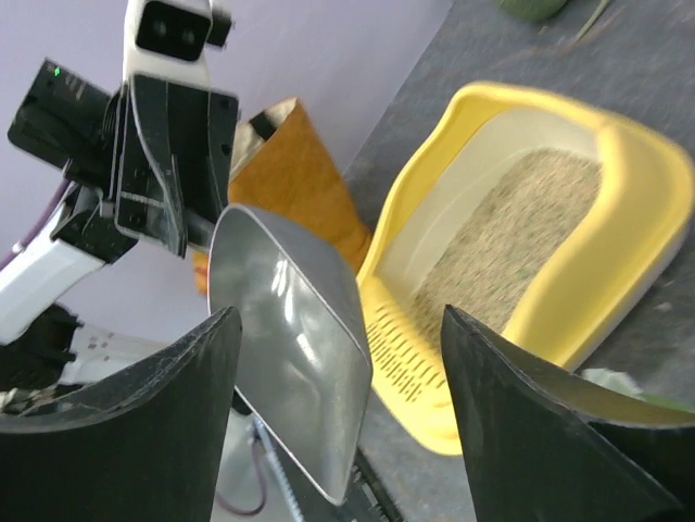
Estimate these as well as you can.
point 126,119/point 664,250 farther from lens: point 664,250
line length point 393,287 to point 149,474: 55.7cm
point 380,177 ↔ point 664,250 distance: 50.7cm
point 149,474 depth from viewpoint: 8.0cm
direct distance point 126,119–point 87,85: 8.9cm
